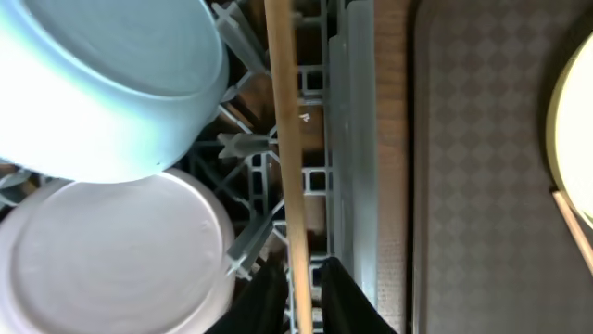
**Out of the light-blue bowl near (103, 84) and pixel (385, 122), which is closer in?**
That's the light-blue bowl near (103, 84).

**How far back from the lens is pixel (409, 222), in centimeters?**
It's roughly 21.6 cm from the lens.

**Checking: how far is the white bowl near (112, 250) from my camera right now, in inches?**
Somewhere near 5.0 in.

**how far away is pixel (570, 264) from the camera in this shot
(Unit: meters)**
It's 0.213 m away.

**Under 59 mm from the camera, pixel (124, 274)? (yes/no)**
no

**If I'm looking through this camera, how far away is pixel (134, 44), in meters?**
The camera is 0.116 m from pixel (134, 44).

